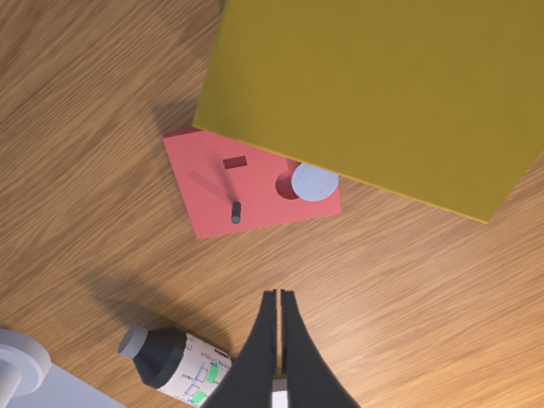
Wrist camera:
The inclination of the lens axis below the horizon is 61 degrees.
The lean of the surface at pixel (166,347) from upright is 19 degrees.
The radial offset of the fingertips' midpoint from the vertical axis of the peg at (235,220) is 3.1 inches.
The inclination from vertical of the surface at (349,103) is 90 degrees.
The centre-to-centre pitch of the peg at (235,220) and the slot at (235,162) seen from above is 1.5 inches.
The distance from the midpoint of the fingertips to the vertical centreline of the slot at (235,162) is 1.7 inches.
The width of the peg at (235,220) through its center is 0.3 inches.
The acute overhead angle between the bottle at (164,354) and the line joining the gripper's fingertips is 43 degrees.
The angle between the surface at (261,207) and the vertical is 90 degrees.
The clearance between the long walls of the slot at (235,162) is 0.3 inches.
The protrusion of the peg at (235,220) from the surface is 0.9 inches.
